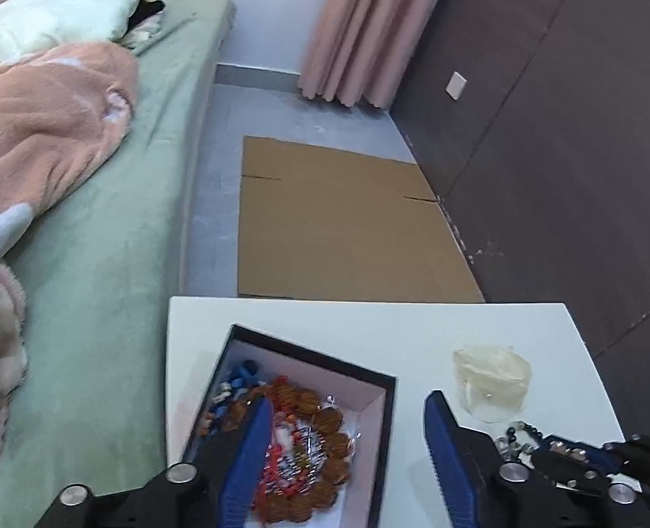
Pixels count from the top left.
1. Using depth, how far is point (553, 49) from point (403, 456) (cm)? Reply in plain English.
Approximately 109.0 centimetres.
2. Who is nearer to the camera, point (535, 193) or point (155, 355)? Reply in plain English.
Point (155, 355) is the nearer one.
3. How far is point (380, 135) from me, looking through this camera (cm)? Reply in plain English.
Looks like 156.0 centimetres.
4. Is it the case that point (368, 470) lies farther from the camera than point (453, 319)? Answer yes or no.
no
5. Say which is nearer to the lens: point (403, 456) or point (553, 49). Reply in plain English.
Point (403, 456), it seems.
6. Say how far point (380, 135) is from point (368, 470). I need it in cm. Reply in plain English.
153.6 centimetres or so.
